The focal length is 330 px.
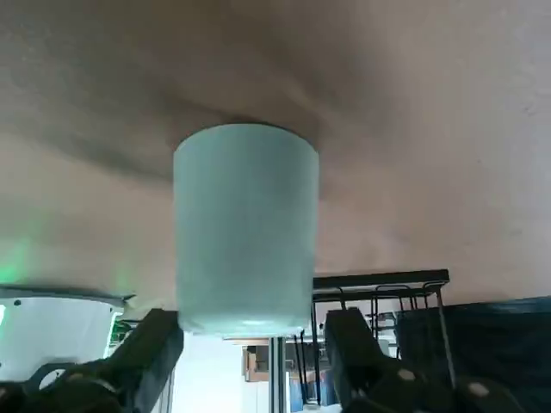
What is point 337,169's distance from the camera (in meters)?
0.178

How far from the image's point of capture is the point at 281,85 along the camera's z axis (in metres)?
0.122

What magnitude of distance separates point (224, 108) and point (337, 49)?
0.049 meters

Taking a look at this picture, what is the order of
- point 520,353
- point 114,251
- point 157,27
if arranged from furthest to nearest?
1. point 520,353
2. point 114,251
3. point 157,27

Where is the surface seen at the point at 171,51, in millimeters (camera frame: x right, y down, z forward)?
(-34, -51, 107)

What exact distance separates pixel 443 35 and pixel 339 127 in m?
0.052

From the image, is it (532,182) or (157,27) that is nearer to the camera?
(157,27)

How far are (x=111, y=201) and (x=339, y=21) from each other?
0.566 feet

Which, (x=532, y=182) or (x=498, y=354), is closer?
(x=532, y=182)

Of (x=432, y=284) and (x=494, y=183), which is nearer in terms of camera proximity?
(x=494, y=183)

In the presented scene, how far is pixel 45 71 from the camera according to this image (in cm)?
11.4

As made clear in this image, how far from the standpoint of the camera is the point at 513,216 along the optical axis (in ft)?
0.807

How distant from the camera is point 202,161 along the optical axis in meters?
0.138

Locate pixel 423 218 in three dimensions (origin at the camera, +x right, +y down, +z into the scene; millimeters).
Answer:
(107, 7, 246)

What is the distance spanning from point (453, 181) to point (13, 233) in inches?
12.50

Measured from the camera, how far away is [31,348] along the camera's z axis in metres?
0.434

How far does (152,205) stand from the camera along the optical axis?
0.215 m

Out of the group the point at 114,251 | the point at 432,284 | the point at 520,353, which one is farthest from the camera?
the point at 520,353

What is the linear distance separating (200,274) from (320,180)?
9.3 cm

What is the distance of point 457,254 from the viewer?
0.338 metres

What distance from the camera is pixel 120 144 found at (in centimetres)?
15.3

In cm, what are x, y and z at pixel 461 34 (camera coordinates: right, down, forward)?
(5.8, -5.5, 10.4)

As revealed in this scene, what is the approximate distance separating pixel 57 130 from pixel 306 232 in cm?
11.6
